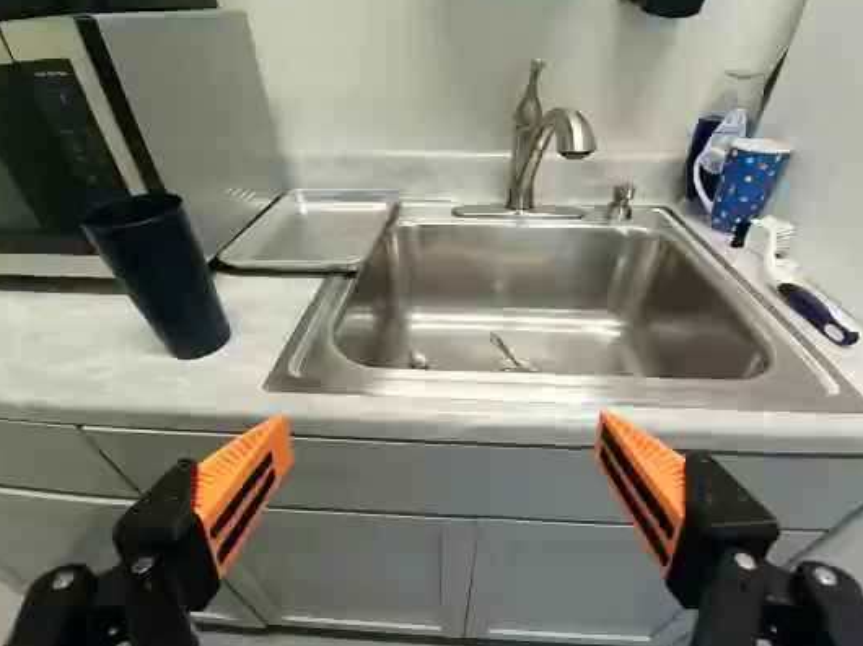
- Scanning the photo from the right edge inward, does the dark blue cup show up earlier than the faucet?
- No
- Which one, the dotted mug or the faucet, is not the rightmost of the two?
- The faucet
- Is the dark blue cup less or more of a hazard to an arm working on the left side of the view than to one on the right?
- More
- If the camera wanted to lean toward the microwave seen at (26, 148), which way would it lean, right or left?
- Left
